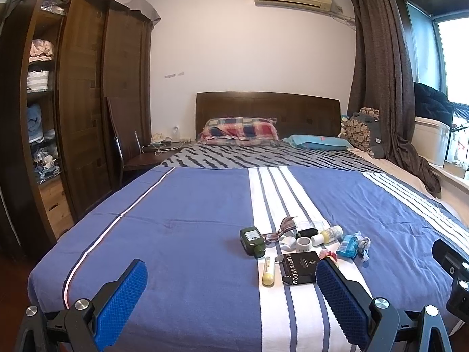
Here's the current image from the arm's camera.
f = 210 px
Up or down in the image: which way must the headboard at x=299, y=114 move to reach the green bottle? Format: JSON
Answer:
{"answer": "down"}
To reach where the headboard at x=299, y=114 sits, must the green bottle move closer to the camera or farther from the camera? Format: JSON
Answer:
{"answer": "farther"}
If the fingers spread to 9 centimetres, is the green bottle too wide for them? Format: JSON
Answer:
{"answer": false}
